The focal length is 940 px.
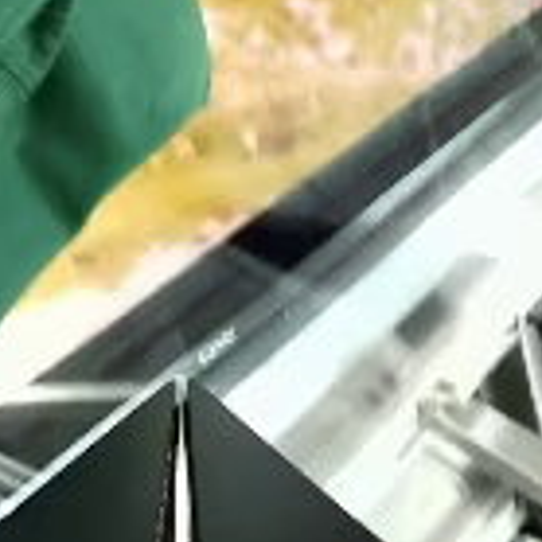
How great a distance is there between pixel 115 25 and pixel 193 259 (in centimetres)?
15.1

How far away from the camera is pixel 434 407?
0.60m

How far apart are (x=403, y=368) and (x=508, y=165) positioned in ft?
0.58

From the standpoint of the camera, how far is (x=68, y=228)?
38.5cm

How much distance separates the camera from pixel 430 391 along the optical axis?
2.006 ft

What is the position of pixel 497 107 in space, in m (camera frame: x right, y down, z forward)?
(0.160, -0.117, 0.688)

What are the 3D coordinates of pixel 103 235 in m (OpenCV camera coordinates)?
(-0.081, -0.017, 0.447)

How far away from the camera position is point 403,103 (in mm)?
608

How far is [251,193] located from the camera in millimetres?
518

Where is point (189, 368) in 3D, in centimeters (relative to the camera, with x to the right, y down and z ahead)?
(-4.4, 5.2, 49.8)

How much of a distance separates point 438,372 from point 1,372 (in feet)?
1.02

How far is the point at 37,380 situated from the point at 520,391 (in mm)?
394

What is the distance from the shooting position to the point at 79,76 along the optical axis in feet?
1.20

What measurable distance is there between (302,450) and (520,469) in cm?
12.1

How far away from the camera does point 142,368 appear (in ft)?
1.56

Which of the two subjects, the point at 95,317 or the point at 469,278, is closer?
the point at 95,317

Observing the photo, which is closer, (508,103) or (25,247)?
(25,247)

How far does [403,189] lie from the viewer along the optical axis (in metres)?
0.62

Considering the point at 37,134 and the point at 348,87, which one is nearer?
the point at 37,134

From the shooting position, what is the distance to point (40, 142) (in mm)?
371

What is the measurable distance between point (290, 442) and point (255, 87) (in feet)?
0.66
